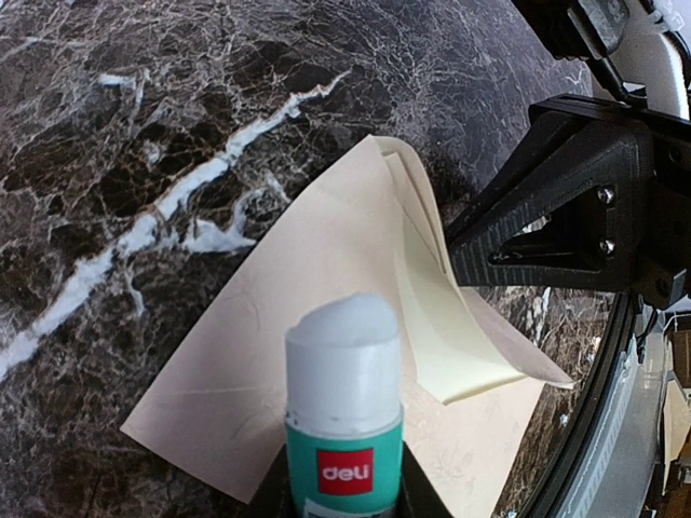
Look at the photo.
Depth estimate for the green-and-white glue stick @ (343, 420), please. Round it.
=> The depth is 0.06 meters.
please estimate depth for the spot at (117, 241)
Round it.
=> I'd say 0.08 meters.
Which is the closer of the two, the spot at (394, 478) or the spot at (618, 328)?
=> The spot at (394, 478) is closer.
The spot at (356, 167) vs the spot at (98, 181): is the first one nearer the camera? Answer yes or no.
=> no
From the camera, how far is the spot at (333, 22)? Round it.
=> The camera is 0.13 meters from the spot at (333, 22).
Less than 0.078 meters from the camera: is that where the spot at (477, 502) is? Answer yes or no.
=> no
